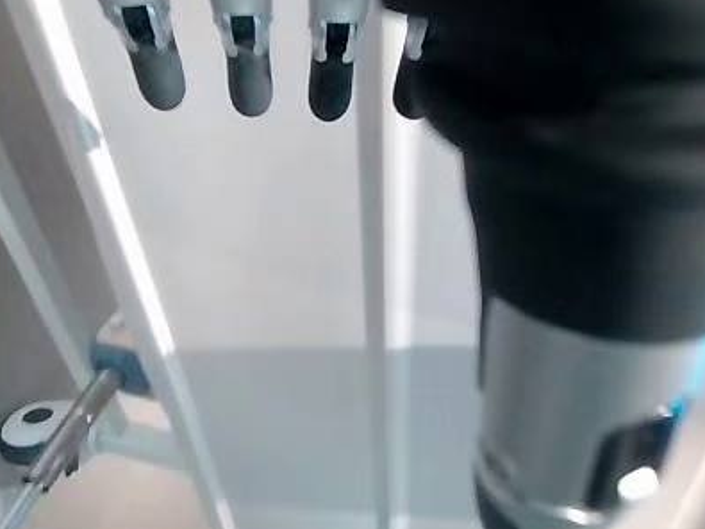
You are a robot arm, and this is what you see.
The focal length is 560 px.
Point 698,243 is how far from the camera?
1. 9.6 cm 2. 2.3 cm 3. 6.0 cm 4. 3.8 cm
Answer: 3.
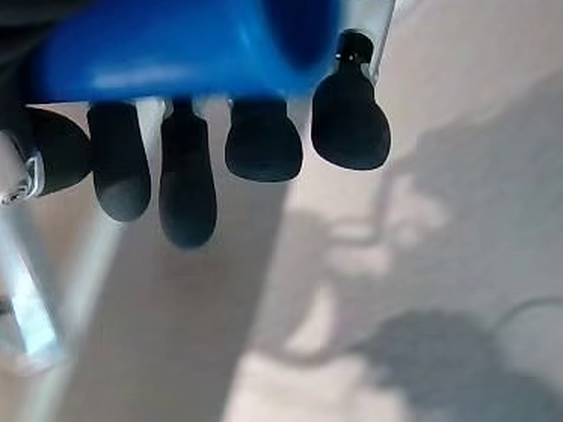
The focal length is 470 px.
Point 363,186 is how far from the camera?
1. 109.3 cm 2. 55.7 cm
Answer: 2.
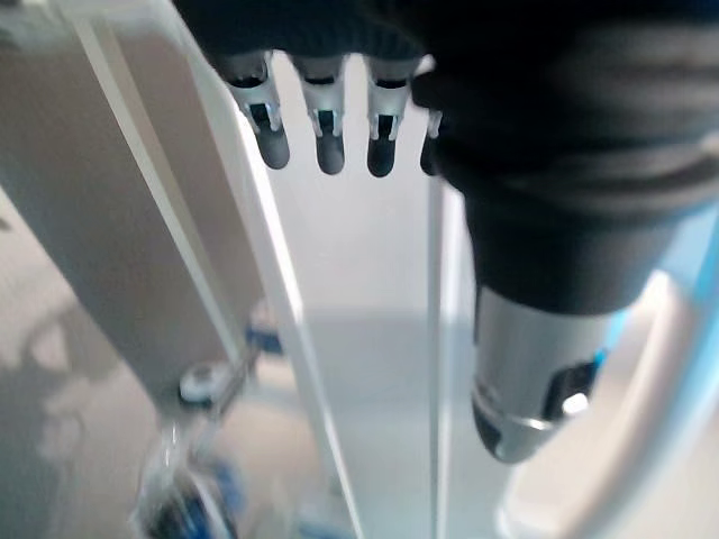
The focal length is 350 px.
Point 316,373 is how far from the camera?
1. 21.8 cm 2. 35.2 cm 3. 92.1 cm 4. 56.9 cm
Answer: 2.
